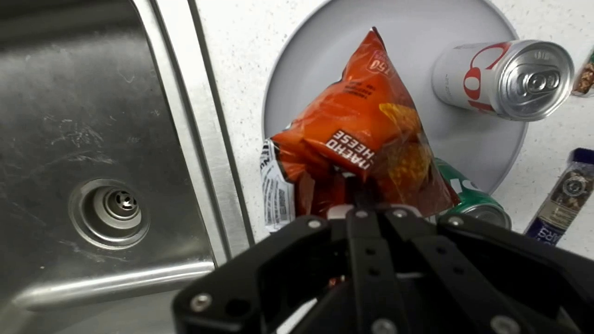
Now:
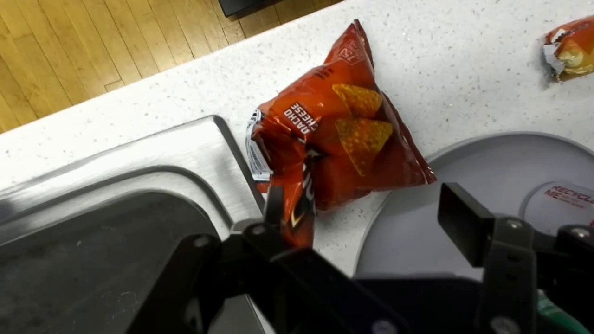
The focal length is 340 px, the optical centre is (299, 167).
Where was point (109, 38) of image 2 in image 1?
out of view
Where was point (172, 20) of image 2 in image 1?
out of view
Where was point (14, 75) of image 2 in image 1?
out of view
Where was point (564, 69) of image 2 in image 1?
out of view
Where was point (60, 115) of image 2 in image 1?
out of view
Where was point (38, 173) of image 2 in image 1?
out of view
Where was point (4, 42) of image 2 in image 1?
out of view
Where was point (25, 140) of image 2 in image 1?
out of view
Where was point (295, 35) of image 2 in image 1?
out of view
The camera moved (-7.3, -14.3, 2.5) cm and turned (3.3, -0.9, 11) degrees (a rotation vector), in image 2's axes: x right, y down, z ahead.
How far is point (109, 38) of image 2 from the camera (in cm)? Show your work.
In image 1: out of view, so can't triangulate
Depth by eye ≈ 106.4 cm
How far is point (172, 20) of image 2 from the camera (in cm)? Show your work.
In image 1: out of view, so can't triangulate
Depth by eye ≈ 106.1 cm
